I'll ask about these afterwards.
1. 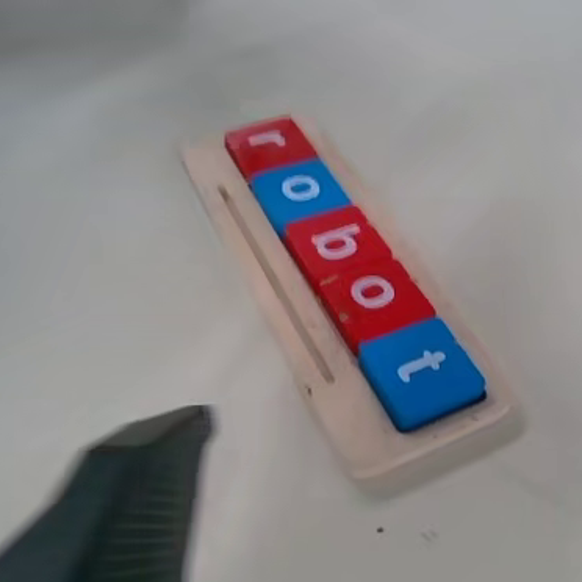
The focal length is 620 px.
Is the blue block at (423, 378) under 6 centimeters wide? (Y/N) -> Y
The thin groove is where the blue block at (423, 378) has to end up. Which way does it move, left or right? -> left
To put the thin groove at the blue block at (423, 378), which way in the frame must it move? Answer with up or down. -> down
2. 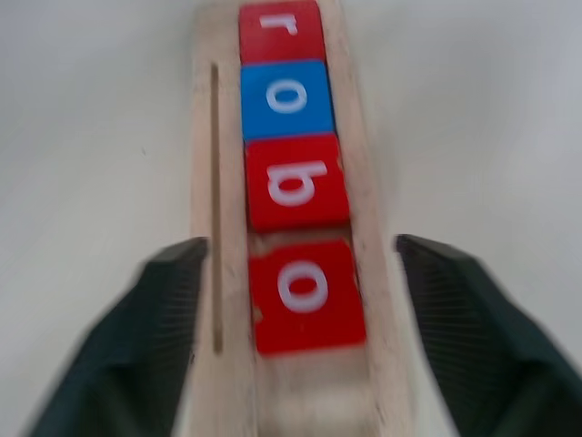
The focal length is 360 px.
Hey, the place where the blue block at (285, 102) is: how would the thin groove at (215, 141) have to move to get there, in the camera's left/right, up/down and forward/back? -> right by 2.5 centimeters; up by 1.3 centimeters; back by 0.2 centimeters
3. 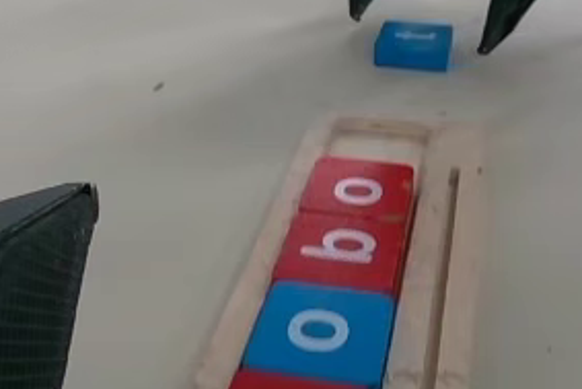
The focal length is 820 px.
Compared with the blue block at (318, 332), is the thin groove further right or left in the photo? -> right
